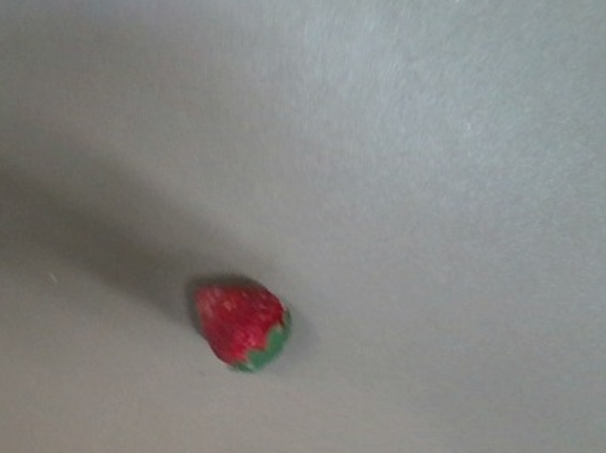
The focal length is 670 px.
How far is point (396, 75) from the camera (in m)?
0.229
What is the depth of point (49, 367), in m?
0.271
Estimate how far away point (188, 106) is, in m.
0.233
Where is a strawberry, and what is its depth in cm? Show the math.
Position in the image: (242, 318)
Opposite edges: (200, 326), (289, 326)
Apparent span = 289 − 200 = 89 px
True span ≈ 3.3 cm
Distance = focal length × true span ÷ apparent span = 670 × 3.3 ÷ 89 = 24.8 cm
